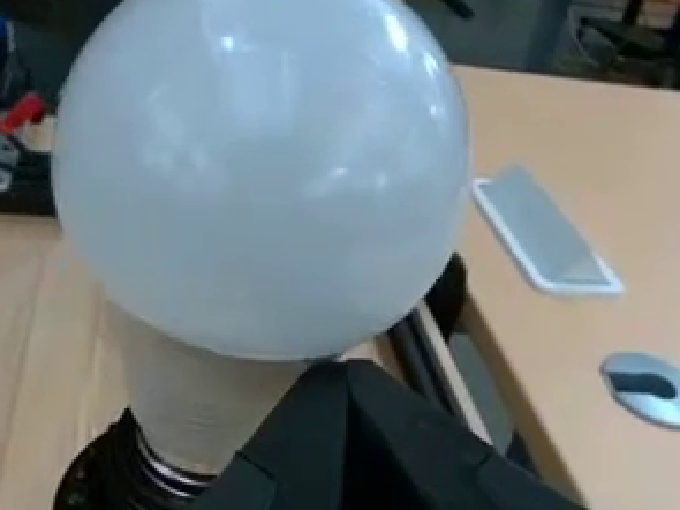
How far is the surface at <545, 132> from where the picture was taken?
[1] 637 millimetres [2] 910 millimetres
2
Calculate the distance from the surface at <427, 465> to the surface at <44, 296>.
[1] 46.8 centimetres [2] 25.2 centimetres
1
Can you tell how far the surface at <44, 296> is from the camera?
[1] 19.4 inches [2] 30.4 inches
1
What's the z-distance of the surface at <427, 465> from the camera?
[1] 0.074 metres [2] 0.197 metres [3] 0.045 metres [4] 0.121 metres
1
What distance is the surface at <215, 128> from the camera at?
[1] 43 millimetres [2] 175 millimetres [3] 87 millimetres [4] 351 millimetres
3
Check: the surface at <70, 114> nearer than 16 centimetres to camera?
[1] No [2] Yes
2
